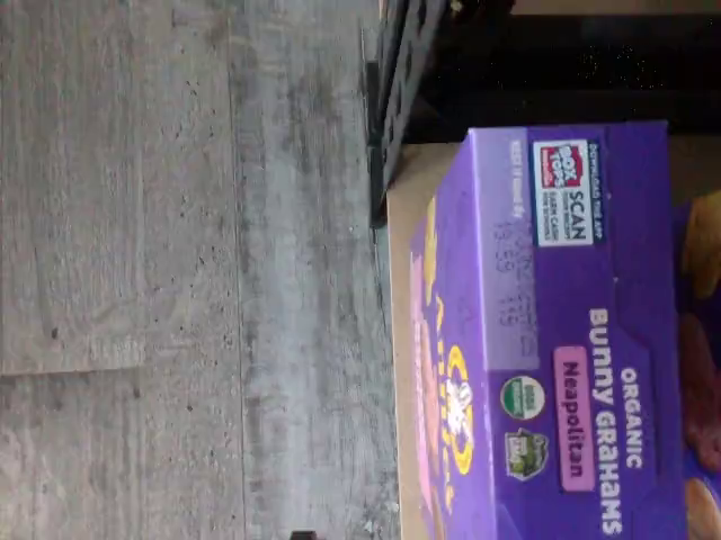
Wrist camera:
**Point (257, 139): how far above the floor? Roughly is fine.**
Relative to the floor, the height of point (257, 139) is 0 centimeters.

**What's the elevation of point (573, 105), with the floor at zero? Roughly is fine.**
Point (573, 105) is 13 centimeters above the floor.

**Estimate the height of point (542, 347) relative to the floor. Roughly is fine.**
Point (542, 347) is 27 centimeters above the floor.

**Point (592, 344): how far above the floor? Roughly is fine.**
Relative to the floor, the height of point (592, 344) is 28 centimeters.

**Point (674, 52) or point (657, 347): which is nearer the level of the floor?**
Of point (674, 52) and point (657, 347), point (674, 52) is lower.

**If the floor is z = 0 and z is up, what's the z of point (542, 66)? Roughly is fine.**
Measured up from the floor, point (542, 66) is at 14 centimeters.

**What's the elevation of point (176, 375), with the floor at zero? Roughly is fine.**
Relative to the floor, the height of point (176, 375) is 0 centimeters.

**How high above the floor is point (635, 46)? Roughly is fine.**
Point (635, 46) is 14 centimeters above the floor.

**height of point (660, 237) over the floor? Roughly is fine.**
Point (660, 237) is 28 centimeters above the floor.

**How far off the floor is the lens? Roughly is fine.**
The lens's height over the floor is 43 centimeters.

